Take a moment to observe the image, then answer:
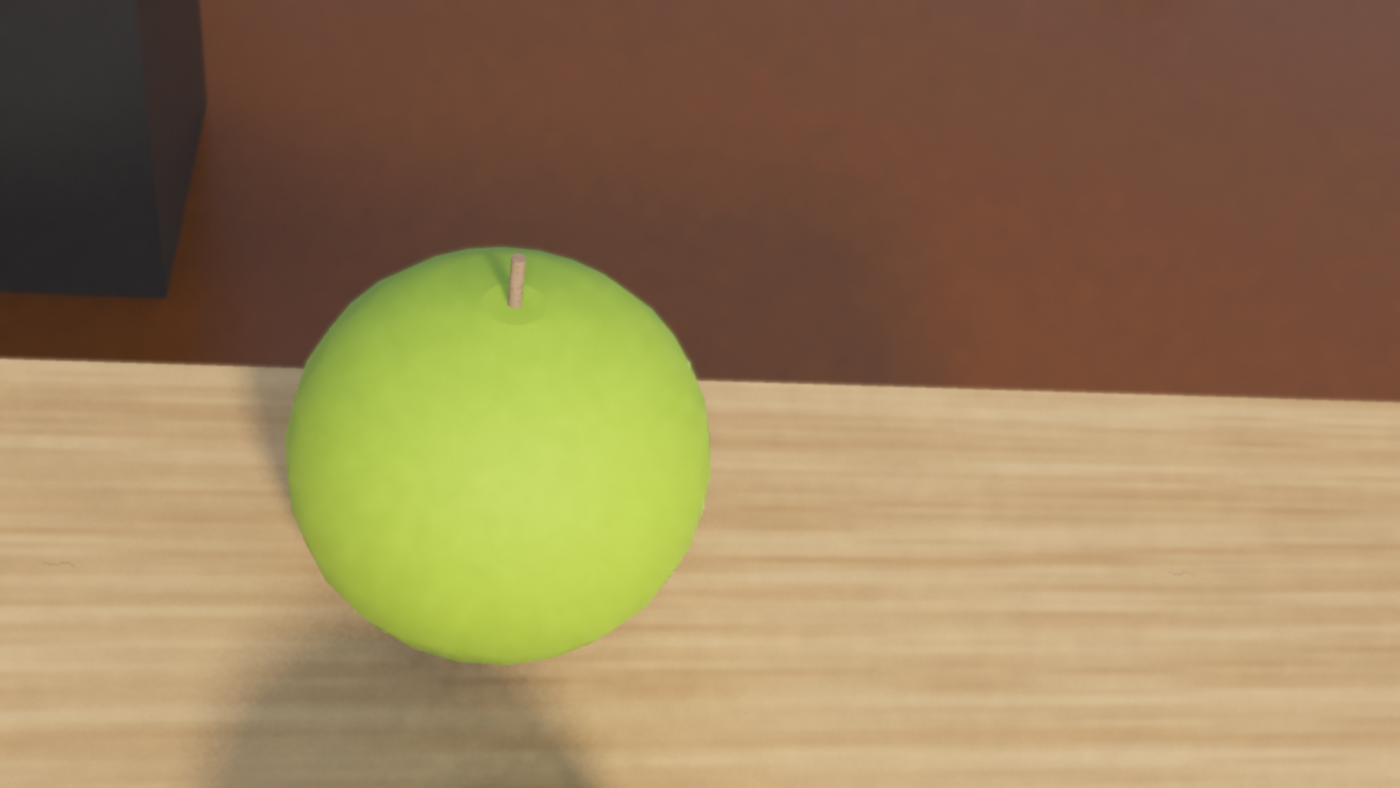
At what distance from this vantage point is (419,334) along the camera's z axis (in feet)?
0.88

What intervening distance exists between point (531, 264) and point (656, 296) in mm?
1341

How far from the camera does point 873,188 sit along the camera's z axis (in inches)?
72.28

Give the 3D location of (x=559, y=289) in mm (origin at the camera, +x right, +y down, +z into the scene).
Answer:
(-25, -19, 281)

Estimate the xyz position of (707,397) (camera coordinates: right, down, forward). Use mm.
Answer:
(2, 1, 375)

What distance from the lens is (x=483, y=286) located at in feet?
0.91

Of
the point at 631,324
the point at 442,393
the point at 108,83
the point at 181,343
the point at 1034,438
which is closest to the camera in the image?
the point at 442,393

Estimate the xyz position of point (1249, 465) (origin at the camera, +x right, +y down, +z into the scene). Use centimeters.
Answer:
(13.6, 1.8, 38.6)

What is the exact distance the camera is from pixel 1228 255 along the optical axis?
1.84m

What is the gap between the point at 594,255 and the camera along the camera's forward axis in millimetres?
1661

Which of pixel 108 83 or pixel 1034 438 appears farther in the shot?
pixel 108 83

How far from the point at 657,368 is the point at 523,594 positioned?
4.7 cm

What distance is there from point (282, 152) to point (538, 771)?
1.53 meters

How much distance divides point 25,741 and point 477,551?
9.3cm

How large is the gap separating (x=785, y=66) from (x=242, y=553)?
177.2 cm

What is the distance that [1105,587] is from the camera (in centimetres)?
34.7

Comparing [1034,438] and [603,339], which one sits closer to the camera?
[603,339]

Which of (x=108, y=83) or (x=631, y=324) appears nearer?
(x=631, y=324)

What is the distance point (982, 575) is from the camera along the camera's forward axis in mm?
344

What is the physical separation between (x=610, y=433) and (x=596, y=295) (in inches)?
1.16

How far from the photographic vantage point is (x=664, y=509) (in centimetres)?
27.6

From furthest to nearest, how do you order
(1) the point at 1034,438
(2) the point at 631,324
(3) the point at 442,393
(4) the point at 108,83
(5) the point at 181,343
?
(5) the point at 181,343
(4) the point at 108,83
(1) the point at 1034,438
(2) the point at 631,324
(3) the point at 442,393

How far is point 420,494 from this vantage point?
0.26 metres
